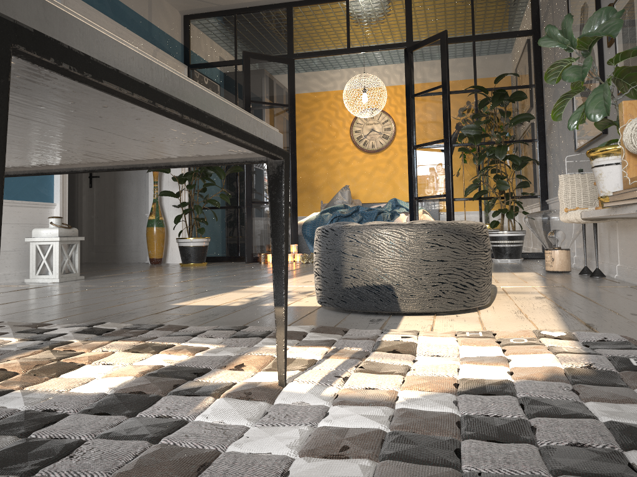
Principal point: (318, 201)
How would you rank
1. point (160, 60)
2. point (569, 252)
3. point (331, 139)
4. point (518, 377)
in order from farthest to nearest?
point (331, 139), point (160, 60), point (569, 252), point (518, 377)

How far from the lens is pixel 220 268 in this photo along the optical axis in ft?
17.3

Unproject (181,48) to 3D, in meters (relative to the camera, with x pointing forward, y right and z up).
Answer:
(6.62, -1.64, 1.83)

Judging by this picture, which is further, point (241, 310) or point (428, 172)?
point (428, 172)

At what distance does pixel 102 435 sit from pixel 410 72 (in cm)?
560

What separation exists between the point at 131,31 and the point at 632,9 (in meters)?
4.41

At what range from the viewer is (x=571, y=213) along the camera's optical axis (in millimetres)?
3057

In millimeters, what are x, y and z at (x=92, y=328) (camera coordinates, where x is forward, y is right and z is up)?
(1712, -703, -398)

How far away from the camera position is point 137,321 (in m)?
2.02

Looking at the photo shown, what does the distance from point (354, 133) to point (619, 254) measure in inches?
229

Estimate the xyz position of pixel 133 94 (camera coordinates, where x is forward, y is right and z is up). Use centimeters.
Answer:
(54, -18, 11)

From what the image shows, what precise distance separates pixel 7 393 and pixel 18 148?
1.59ft

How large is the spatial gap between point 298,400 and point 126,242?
21.2ft

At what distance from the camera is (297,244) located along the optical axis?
6.19 m

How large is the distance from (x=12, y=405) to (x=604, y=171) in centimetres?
239

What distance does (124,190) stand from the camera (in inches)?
276

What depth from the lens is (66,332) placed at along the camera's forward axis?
167 cm

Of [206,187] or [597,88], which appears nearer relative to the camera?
[597,88]

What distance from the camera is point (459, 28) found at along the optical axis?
19.4 feet

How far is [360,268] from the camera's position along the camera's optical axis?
2012mm

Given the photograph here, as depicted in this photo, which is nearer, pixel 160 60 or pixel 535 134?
pixel 535 134

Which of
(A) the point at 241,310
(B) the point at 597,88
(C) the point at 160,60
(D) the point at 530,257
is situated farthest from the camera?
(C) the point at 160,60

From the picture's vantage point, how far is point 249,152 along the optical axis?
997mm
